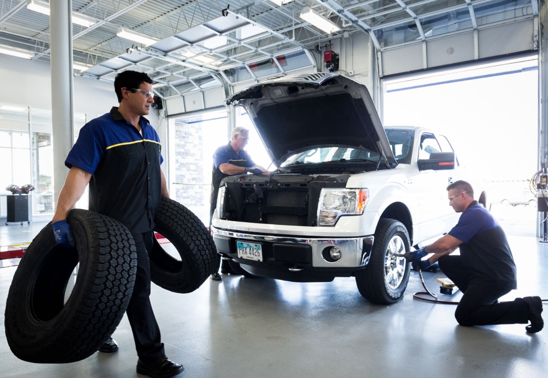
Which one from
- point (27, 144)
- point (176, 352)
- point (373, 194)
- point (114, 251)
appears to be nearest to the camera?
point (114, 251)

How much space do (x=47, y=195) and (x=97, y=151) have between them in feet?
43.6

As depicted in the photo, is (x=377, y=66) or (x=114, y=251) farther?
(x=377, y=66)

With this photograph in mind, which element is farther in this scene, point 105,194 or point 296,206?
point 296,206

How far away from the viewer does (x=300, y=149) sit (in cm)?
452

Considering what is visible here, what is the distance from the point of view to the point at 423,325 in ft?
10.0

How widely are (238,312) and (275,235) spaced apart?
759 mm

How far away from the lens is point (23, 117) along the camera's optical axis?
519 inches

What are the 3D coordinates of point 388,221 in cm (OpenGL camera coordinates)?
(101, -28, -354)

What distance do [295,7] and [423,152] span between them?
20.5 ft

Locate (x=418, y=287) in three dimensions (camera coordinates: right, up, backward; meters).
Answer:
(1.51, -1.03, -4.21)

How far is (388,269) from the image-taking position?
353 cm

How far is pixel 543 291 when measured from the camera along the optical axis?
390 cm

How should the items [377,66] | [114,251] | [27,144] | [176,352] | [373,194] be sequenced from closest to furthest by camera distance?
[114,251] → [176,352] → [373,194] → [377,66] → [27,144]

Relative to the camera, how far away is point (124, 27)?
10.6 meters

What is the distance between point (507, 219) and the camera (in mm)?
10969

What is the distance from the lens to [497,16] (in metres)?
8.08

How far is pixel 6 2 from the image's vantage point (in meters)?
9.21

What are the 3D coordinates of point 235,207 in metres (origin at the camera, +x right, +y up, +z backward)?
(-0.36, -0.18, -3.79)

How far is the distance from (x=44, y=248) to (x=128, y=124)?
0.83 meters

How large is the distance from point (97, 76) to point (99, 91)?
719 millimetres

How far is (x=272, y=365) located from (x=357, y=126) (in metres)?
2.31

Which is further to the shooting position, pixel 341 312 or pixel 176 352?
pixel 341 312
